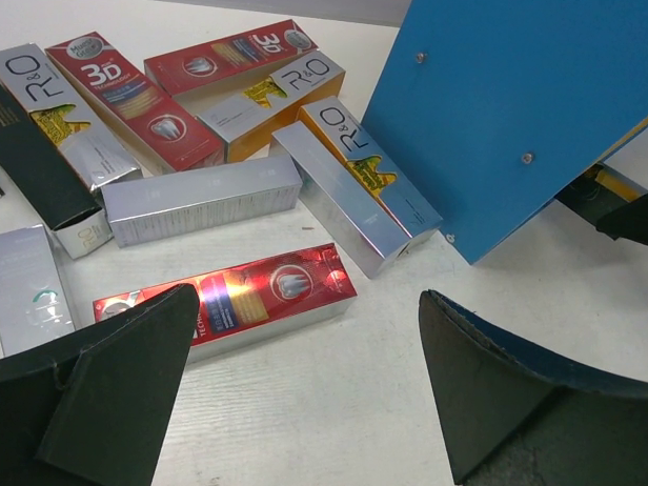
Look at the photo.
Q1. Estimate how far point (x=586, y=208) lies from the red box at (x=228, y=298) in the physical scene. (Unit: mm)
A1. ~392 millimetres

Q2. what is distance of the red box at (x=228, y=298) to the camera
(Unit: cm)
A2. Somewhere near 31.6 centimetres.

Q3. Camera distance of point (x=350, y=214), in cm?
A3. 38.1 centimetres.

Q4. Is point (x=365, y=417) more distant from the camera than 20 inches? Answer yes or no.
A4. No

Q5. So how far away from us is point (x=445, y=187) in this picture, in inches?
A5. Estimated at 16.3 inches.

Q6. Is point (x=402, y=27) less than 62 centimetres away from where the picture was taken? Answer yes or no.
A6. Yes

